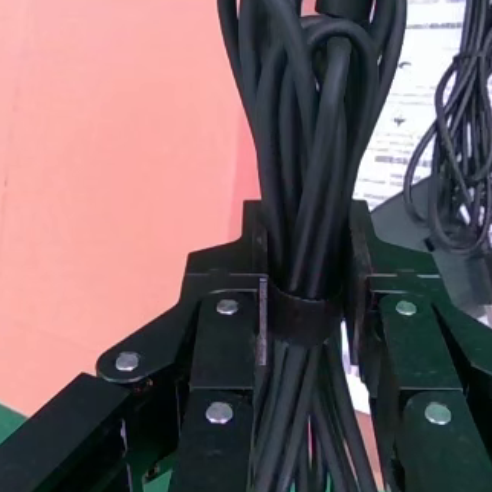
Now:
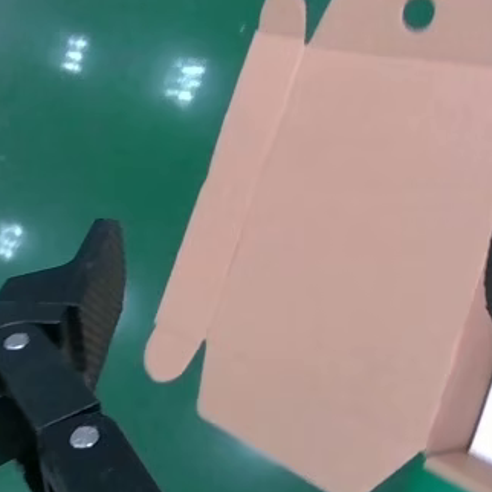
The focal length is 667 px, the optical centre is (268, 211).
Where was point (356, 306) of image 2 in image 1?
[124, 247]
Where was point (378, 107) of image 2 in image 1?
[109, 5]
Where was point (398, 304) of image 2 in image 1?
[162, 236]
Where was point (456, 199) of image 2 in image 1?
[200, 98]
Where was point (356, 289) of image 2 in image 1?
[121, 227]
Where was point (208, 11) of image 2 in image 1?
out of view
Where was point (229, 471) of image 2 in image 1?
hidden
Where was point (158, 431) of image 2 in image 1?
out of view
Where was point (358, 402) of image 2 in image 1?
hidden
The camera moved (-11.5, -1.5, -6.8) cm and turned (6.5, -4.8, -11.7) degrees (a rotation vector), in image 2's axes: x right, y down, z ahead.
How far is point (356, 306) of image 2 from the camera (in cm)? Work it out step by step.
In image 1: (124, 247)
Lens distortion: small
With the camera's turn undone = (124, 247) rotated by (-6.5, 4.8, 11.7) degrees = (168, 298)
Disparity in x = 168 - 356 = -188 px
Pixels from centre = 168 - 268 = -100 px
Depth = (focal length * move right - pixels from centre * move ahead) / disparity = (667 * (-11.5) - (-100) * (-6.8)) / (-188) = (-7670.5 - 680) / (-188) = -8350.5 / (-188) = 44.4 cm
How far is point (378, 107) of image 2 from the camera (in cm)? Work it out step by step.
In image 1: (109, 5)
Lens distortion: small
With the camera's turn undone = (109, 5) rotated by (-6.5, 4.8, 11.7) degrees = (206, 66)
Disparity in x = 206 - 378 = -172 px
Pixels from centre = 206 - 268 = -62 px
Depth = (focal length * move right - pixels from centre * move ahead) / disparity = (667 * (-11.5) - (-62) * (-6.8)) / (-172) = (-7670.5 - 421.6) / (-172) = -8092.1 / (-172) = 47.0 cm
